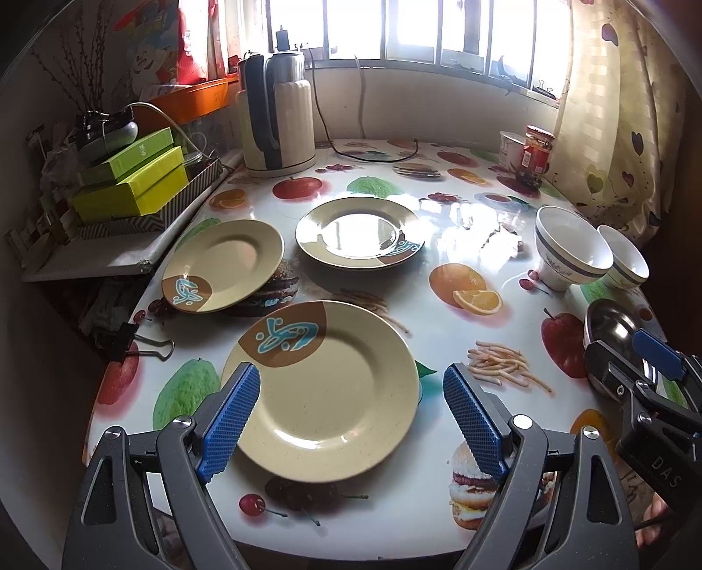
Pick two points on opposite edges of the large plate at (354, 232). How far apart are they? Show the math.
Physical size ≈ 14.5 cm
Edges: (296, 231), (423, 234)
Size in the image = √((423 - 296)² + (234 - 231)²) = 127 px
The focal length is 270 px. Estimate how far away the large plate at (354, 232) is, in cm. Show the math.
Depth = focal length · physical size / size in the image = 270 · 14.5 / 127 = 30.8 cm
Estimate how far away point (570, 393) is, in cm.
17.3
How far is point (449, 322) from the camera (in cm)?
23.4
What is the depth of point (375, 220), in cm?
33.0
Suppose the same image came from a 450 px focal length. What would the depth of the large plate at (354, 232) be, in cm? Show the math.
Depth = focal length · physical size / size in the image = 450 · 14.5 / 127 = 51.4 cm
